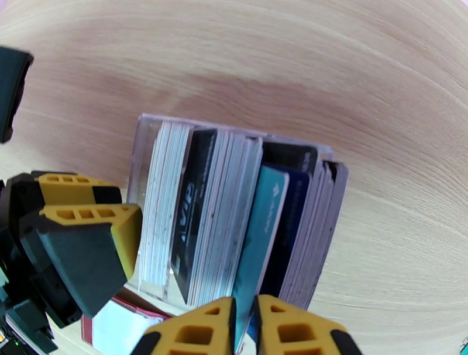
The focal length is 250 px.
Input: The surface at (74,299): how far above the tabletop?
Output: Measured up from the tabletop, the surface at (74,299) is at 88 mm.
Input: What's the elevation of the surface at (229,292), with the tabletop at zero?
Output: The surface at (229,292) is 66 mm above the tabletop.
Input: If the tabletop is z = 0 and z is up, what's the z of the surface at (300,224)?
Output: The surface at (300,224) is 79 mm above the tabletop.
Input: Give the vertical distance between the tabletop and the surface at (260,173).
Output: Relative to the tabletop, the height of the surface at (260,173) is 65 mm.
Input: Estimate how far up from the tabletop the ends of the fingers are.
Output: To bring its tips level with the tabletop, the hand must descend 83 mm.
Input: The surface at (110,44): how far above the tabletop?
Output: Relative to the tabletop, the height of the surface at (110,44) is 0 mm.
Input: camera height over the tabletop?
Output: The camera is 168 mm above the tabletop.
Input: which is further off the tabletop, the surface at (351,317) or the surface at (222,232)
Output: The one that's higher is the surface at (222,232).
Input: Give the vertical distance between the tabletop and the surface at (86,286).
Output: Measured up from the tabletop, the surface at (86,286) is at 85 mm.
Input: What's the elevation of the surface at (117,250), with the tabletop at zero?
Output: The surface at (117,250) is 71 mm above the tabletop.
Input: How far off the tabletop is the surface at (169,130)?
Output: The surface at (169,130) is 58 mm above the tabletop.
